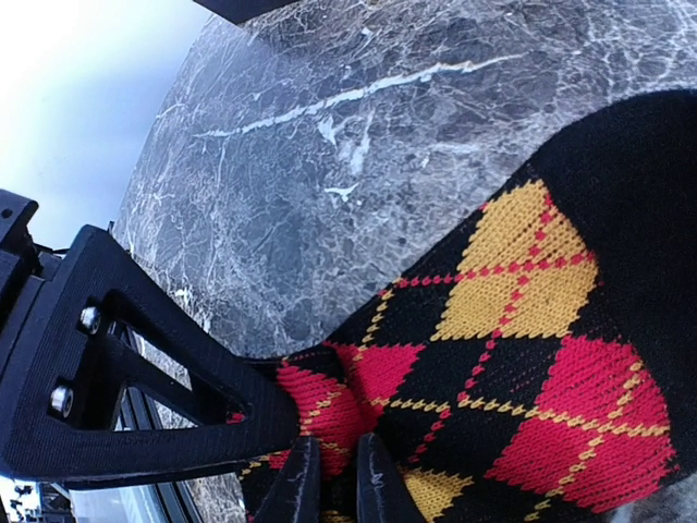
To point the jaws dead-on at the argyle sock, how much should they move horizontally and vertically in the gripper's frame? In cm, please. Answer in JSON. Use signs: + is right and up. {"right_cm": 3.9, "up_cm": 3.4}
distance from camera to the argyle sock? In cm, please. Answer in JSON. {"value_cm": 7.3}
